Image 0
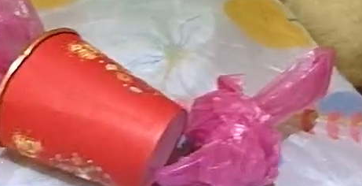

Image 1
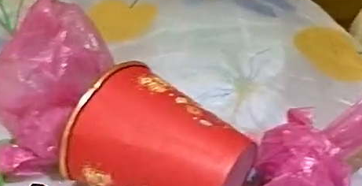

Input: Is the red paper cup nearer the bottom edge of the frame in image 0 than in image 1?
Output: No
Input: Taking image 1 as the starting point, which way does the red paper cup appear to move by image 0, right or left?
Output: Left
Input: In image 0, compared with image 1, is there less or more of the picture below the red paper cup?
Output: More
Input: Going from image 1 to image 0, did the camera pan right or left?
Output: Right
